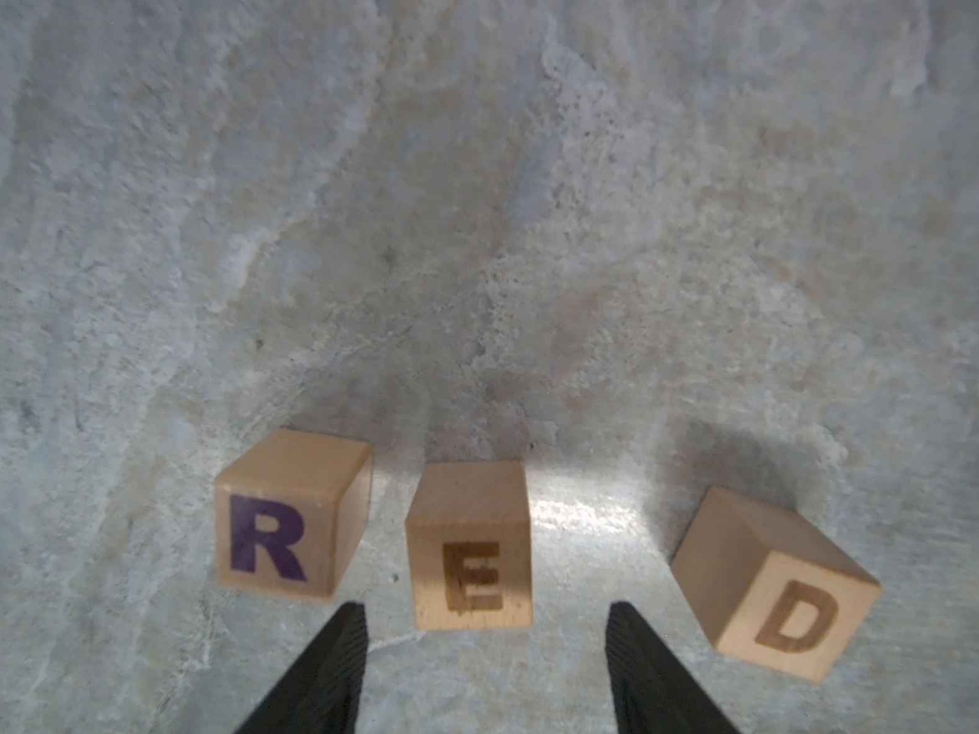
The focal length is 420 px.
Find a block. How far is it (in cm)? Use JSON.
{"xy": [778, 593], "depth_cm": 10.1}
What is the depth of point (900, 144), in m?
0.100
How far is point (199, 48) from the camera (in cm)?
9.9
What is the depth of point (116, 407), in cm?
12.4
